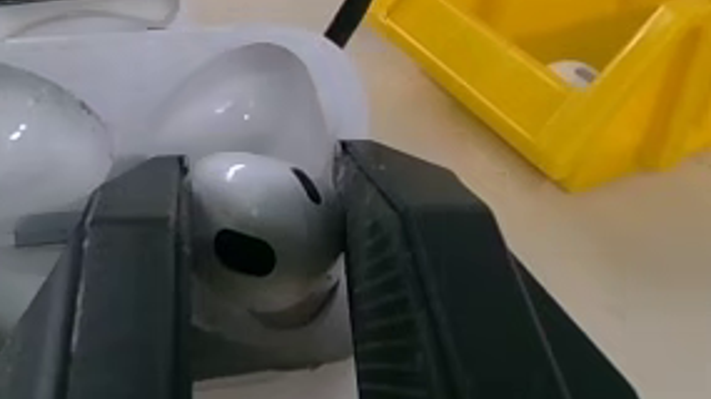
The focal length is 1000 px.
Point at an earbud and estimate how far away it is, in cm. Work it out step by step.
Position in the image: (268, 230)
Edge pixels: (265, 158), (265, 315)
Apparent span = 315 - 158 = 157 px
Actual span ≈ 1.6 cm
Distance = focal length · actual span / apparent span = 1000 · 1.6 / 157 = 10.2 cm
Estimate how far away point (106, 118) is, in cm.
11.0
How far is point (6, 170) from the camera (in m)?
0.109
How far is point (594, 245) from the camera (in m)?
0.344
